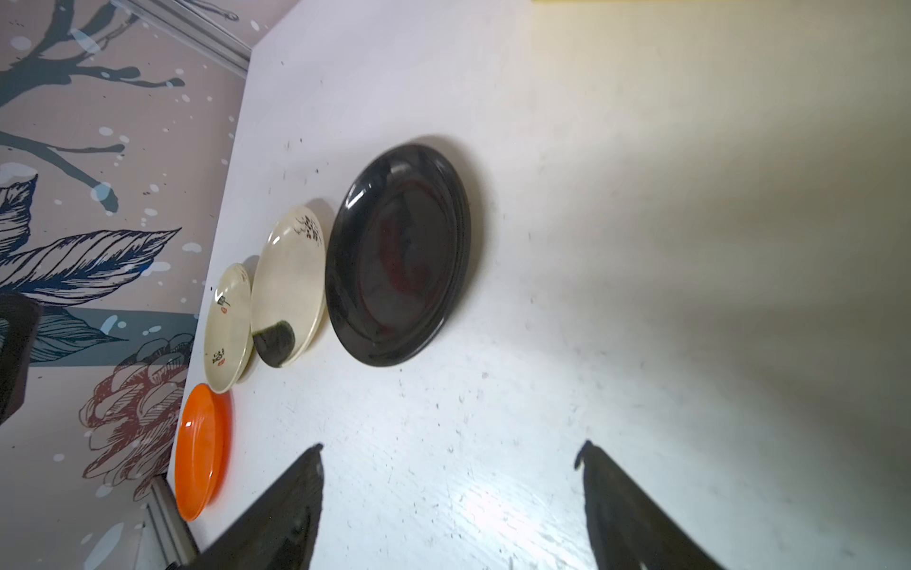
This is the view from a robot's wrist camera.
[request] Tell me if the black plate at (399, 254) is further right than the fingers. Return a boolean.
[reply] false
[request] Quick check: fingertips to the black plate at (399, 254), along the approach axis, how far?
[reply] 161 millimetres
